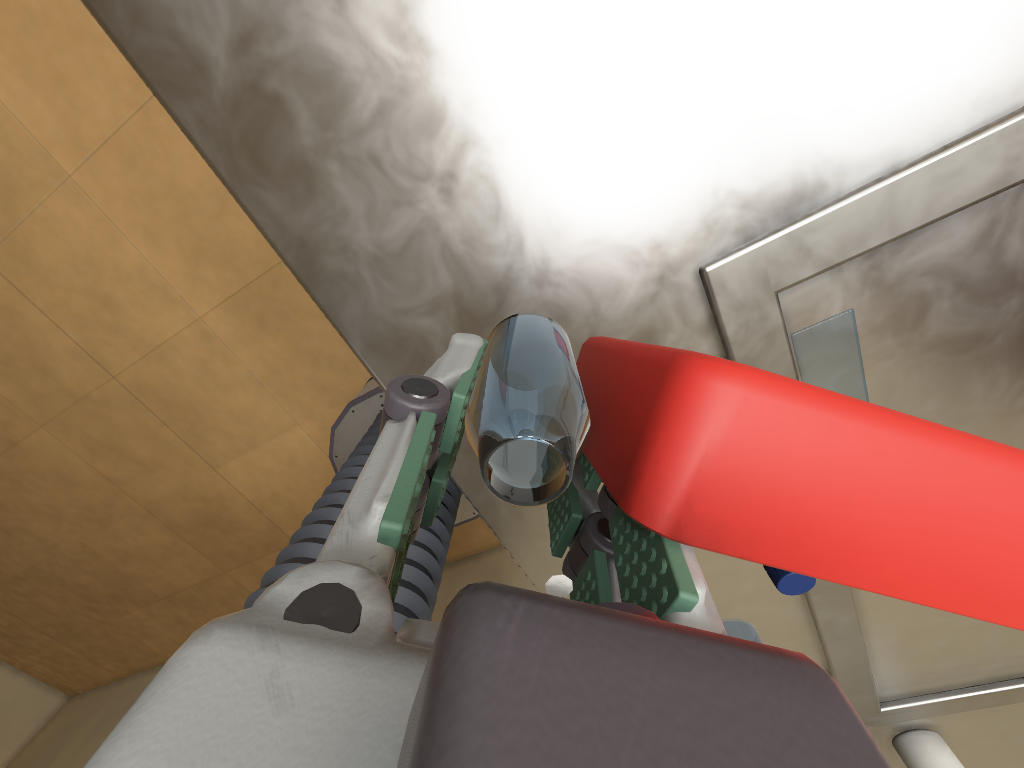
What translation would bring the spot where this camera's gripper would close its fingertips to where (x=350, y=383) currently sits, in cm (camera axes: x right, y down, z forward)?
(-60.9, -2.0, 126.6)

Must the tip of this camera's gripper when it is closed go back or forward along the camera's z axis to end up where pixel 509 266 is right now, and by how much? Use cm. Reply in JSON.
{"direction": "forward", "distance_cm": 18.0}

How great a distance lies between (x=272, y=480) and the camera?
5.364 ft

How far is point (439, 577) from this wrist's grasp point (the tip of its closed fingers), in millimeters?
748

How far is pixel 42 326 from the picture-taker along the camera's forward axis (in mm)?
1356

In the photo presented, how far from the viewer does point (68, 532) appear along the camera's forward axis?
1.85 metres

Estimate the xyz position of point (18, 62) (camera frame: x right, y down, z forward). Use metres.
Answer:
(-1.335, -0.870, 1.009)

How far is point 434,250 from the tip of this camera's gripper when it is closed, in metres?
0.23

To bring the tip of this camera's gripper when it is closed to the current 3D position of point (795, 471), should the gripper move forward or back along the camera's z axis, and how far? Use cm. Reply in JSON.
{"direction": "back", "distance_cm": 6.8}

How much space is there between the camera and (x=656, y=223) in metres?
0.29

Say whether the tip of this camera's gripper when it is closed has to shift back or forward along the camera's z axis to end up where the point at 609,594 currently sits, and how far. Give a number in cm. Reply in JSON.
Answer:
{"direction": "back", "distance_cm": 4.2}

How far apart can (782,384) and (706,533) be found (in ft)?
0.10

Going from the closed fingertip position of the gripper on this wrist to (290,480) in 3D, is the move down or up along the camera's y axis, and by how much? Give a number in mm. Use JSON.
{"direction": "down", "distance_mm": 404}

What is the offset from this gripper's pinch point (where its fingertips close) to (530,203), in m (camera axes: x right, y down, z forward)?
(0.013, -0.160, 0.158)

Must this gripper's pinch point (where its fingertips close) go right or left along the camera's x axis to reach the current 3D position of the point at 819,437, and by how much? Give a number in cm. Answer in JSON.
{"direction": "right", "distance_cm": 5.3}

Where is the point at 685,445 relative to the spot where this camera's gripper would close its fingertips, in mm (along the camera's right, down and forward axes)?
(30, -7, -68)

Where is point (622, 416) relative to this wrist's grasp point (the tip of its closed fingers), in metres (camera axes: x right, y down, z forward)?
(0.024, -0.010, -0.048)

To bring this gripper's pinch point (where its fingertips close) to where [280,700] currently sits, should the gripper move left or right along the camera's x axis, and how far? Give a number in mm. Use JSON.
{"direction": "left", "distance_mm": 23}

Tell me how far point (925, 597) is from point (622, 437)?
0.211 feet

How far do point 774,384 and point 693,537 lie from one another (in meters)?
0.03
